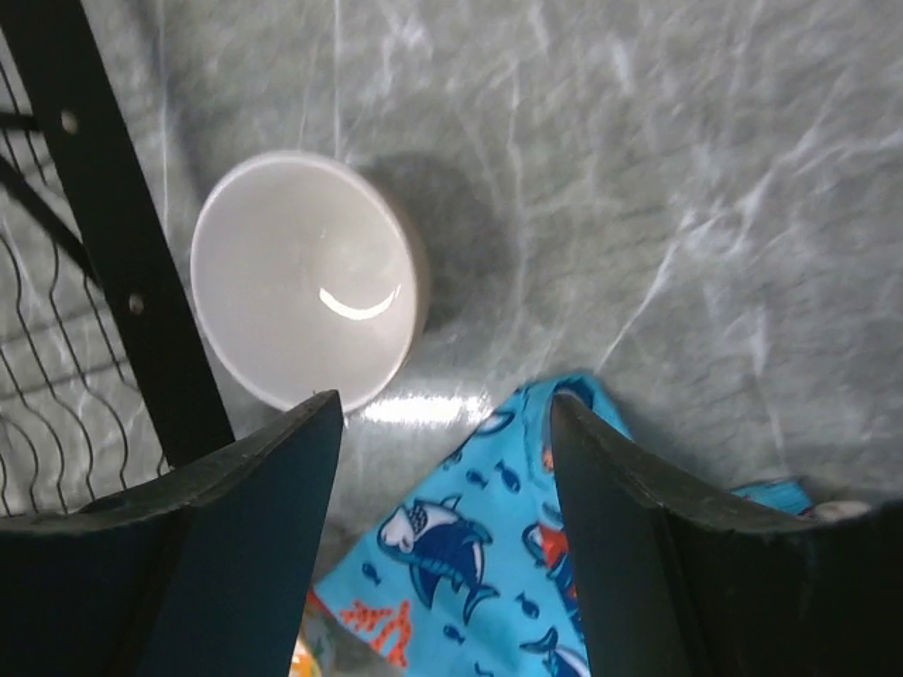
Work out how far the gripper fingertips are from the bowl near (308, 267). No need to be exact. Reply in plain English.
The bowl near (308, 267) sits 19 cm from the gripper's fingertips.
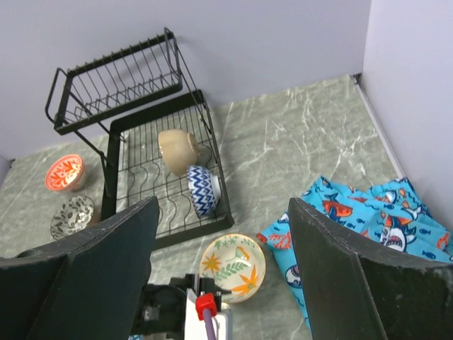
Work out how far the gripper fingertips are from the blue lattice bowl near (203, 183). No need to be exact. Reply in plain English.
The blue lattice bowl near (203, 183) sits 40 cm from the gripper's fingertips.
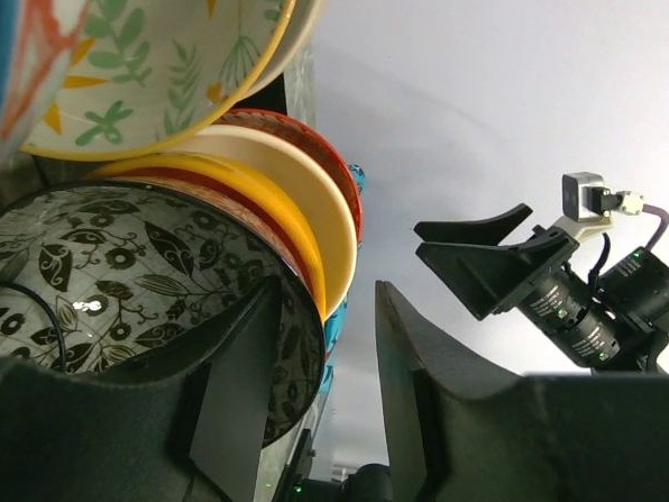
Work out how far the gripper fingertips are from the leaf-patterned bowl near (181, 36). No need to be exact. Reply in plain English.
The leaf-patterned bowl near (181, 36) sits 9 cm from the gripper's fingertips.
